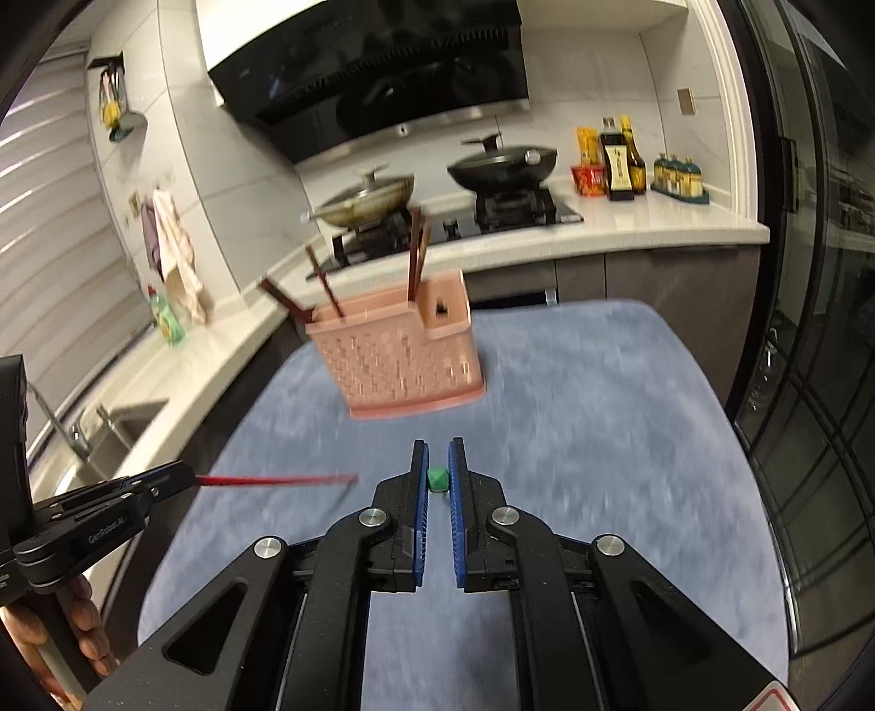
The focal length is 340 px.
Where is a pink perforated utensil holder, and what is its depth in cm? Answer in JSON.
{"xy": [399, 356], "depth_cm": 38.2}
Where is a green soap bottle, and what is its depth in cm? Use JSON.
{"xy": [165, 319], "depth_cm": 84.1}
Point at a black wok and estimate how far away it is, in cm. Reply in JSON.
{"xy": [506, 169], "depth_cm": 72.6}
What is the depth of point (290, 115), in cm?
81.8
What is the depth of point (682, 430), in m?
0.290
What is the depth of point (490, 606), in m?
0.218
